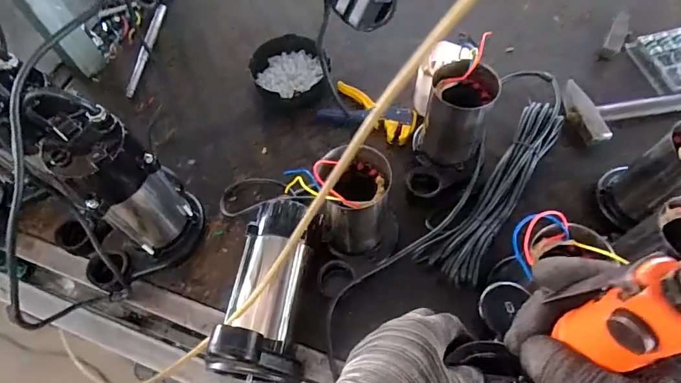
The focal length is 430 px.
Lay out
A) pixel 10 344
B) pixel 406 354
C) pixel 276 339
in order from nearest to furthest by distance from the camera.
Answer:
pixel 406 354
pixel 276 339
pixel 10 344

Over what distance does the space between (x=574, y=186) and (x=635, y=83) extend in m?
0.29

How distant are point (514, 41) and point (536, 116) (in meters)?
0.20

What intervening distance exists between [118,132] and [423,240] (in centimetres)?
41.6

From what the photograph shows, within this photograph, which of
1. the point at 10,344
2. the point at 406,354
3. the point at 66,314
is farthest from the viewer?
the point at 10,344

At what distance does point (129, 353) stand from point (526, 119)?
70.5cm

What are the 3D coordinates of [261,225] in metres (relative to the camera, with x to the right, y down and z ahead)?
(-0.110, 0.047, 0.598)

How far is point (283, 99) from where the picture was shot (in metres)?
0.78

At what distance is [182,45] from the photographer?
83.9cm

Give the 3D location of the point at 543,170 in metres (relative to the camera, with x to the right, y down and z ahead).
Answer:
(0.343, -0.036, 0.726)

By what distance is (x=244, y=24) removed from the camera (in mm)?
877

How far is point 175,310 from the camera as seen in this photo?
2.046 feet

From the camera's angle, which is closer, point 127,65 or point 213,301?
point 213,301

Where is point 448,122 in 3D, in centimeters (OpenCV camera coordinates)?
(15.9, -10.2, 63.4)

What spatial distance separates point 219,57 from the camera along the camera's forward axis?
0.83 meters

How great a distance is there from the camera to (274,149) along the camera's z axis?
2.506 ft

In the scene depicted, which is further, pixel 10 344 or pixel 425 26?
pixel 10 344

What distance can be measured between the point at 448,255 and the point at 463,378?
28.2cm

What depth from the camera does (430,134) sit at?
2.164 ft

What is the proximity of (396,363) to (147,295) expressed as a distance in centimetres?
44.7

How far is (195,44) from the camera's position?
0.84m

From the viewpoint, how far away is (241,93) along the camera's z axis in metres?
0.81

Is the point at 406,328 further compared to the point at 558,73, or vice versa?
the point at 558,73
